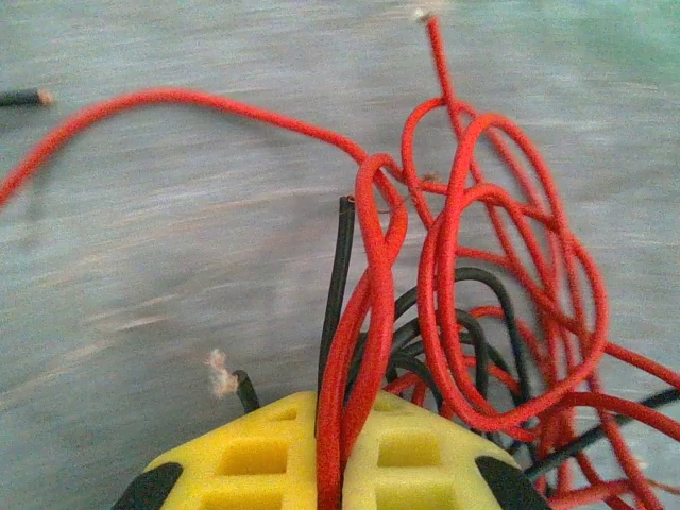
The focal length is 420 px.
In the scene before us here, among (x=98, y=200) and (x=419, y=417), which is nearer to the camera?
(x=419, y=417)

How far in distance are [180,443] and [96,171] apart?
74 millimetres

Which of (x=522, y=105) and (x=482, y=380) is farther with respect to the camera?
(x=522, y=105)

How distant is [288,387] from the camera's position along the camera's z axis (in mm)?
119

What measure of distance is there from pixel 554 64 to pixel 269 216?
13.6 cm

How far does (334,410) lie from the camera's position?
64 mm

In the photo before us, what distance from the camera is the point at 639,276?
0.567 ft

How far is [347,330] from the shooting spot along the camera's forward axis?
0.07 m

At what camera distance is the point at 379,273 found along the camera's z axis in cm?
6.4

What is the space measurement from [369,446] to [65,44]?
0.403 feet

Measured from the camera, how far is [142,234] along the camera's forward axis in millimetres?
110

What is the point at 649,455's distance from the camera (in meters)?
0.16

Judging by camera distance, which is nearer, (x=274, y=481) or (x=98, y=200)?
(x=274, y=481)

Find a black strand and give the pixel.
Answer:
(338,288)

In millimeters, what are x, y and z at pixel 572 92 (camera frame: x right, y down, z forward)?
(98, -67, 171)

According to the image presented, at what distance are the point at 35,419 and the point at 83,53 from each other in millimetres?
93

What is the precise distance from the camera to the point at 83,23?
0.364 feet

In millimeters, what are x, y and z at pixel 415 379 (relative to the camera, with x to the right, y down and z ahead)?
(23, 35, 117)
